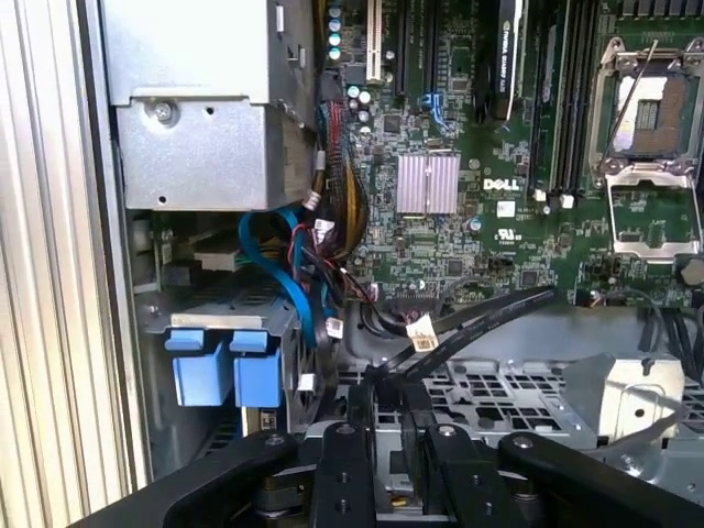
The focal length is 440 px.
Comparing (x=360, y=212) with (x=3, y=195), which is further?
(x=360, y=212)

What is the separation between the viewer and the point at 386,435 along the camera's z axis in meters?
0.278

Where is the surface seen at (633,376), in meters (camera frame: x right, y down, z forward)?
(0.171, 0.066, 0.263)

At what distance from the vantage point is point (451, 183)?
1.016 feet

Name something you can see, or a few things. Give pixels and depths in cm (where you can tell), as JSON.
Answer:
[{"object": "small white tag", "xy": [421, 331], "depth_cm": 22.8}, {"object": "perforated grey bracket", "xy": [494, 391], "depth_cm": 33.0}, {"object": "flat black disk wire", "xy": [483, 314]}, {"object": "grey power supply box", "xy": [198, 133], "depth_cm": 17.9}, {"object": "green motherboard", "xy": [462, 199], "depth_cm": 32.2}]

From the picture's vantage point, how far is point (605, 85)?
300 millimetres

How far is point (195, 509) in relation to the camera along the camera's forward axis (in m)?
0.089

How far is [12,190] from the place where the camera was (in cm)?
17.8

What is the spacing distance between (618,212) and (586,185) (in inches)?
1.31

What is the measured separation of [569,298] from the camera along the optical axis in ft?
1.106

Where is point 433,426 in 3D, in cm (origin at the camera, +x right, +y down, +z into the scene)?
(2.3, 4.4, 12.1)

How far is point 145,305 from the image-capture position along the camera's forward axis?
0.688 feet

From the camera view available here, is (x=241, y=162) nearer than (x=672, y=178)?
Yes

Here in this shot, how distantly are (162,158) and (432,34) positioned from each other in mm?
208

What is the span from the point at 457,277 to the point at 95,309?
9.57 inches

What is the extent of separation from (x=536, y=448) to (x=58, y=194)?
0.197 meters

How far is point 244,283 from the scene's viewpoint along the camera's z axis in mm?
275

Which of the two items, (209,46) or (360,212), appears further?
(360,212)
